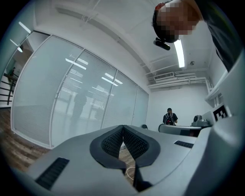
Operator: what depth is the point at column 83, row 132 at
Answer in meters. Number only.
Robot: 0.94
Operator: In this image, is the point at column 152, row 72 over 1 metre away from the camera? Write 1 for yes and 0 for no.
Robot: 1
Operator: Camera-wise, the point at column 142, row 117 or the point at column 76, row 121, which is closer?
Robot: point at column 76, row 121
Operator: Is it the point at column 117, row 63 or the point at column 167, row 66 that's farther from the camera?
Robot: point at column 167, row 66
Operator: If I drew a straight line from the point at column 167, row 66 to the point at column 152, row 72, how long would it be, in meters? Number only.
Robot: 0.83
